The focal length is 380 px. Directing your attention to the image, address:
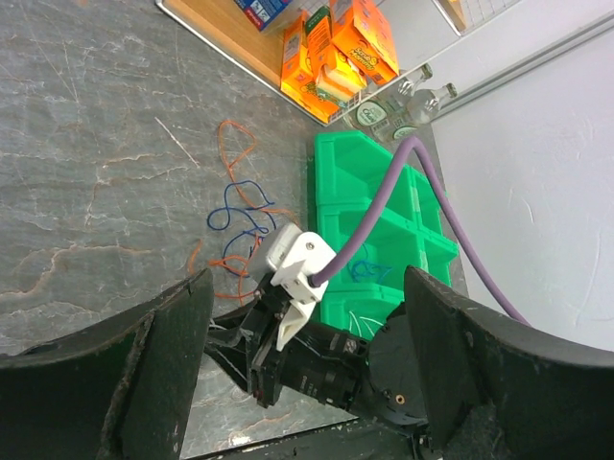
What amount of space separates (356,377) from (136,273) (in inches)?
8.45

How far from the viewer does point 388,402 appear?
208 mm

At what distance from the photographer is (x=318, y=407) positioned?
17.58 inches

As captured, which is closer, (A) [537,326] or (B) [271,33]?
(B) [271,33]

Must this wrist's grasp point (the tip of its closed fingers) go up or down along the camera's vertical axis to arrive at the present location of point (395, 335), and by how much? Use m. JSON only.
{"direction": "down", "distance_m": 0.040}

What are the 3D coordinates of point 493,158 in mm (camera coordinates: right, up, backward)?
(454, 182, -940)

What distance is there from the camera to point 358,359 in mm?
269

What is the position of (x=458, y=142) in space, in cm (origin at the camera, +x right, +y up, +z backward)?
(39.2, 24.0, -101.3)

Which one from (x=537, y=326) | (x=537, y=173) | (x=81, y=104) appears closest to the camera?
(x=81, y=104)

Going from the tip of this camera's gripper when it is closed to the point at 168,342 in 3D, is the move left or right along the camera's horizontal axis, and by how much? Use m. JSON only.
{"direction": "left", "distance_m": 0.038}

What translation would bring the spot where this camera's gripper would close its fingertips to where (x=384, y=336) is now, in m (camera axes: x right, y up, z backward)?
(0.043, -0.042, -0.067)

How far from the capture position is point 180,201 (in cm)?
39.4

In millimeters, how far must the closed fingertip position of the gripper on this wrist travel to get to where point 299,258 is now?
84

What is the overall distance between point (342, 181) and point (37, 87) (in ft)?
1.368

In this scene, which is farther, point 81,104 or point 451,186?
point 451,186

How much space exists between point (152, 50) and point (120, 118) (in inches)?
4.26

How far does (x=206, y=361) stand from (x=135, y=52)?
13.34 inches

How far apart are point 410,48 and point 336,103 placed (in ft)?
1.323

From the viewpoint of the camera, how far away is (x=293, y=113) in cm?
58.5

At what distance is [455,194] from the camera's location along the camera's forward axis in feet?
3.238

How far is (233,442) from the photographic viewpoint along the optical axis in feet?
1.176

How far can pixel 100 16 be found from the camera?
390mm

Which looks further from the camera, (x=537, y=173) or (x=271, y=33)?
(x=537, y=173)

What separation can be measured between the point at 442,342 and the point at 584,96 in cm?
97.6

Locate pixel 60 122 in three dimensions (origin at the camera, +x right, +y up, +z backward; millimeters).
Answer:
(-224, 97, -330)

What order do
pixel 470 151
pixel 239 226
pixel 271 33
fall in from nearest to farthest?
1. pixel 239 226
2. pixel 271 33
3. pixel 470 151

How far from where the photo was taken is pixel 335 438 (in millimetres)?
449
